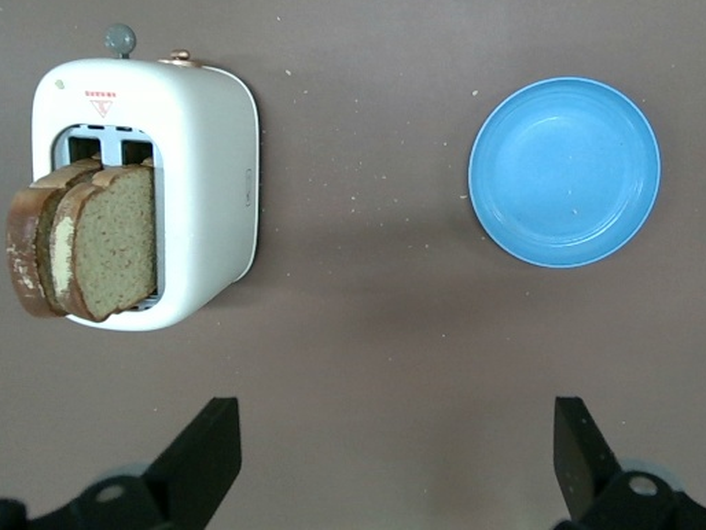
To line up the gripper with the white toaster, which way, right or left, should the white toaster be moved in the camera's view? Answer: Right.
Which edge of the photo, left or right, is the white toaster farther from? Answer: Right.
